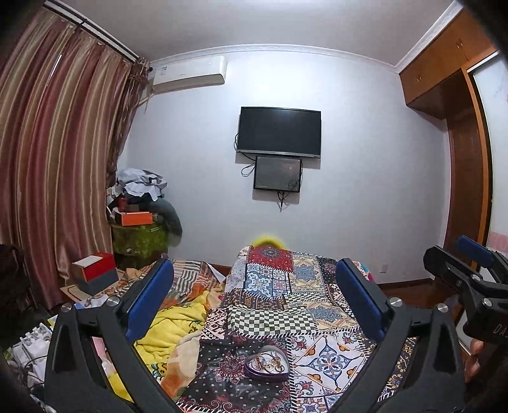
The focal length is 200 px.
<question>Can I get the width of the smaller screen located at (278,173)? Give it in inches. Just the number.</question>
<answer>16.1</answer>
<question>I want the one farther from the camera, the dark television located at (279,132) or the heart-shaped box located at (267,365).</question>
<answer>dark television</answer>
<question>Which is the far one, the yellow blanket located at (178,321) or the smaller screen located at (278,173)?</question>
<answer>smaller screen</answer>
